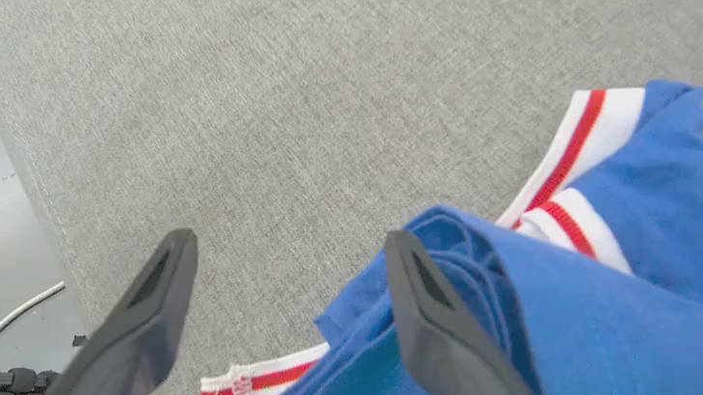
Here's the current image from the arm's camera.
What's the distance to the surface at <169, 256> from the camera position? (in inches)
About 3.6 inches.

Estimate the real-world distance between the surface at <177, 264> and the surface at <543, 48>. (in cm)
About 15.8 centimeters.

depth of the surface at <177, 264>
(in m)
About 0.090 meters.

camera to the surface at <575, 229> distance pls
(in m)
About 0.136 meters.

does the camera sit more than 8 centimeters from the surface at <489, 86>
Yes.

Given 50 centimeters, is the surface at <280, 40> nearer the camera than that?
Yes.

